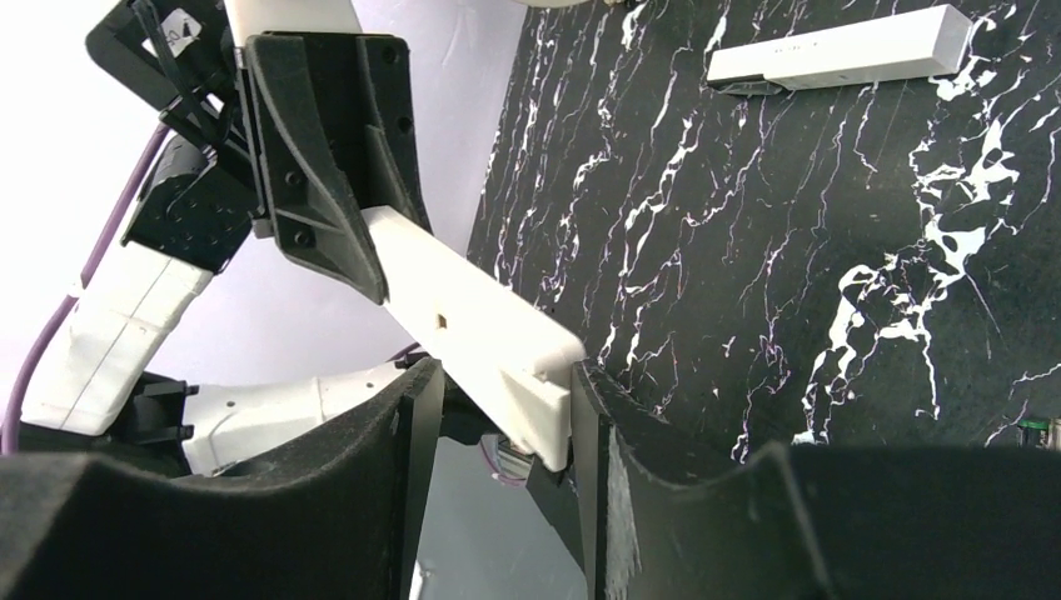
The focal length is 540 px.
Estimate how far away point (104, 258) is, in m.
0.34
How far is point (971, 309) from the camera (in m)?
0.26
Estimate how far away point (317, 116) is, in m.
0.23
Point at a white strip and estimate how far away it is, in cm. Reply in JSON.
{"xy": [837, 50], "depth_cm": 30.4}
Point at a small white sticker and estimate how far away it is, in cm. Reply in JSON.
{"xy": [185, 24], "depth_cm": 26.8}
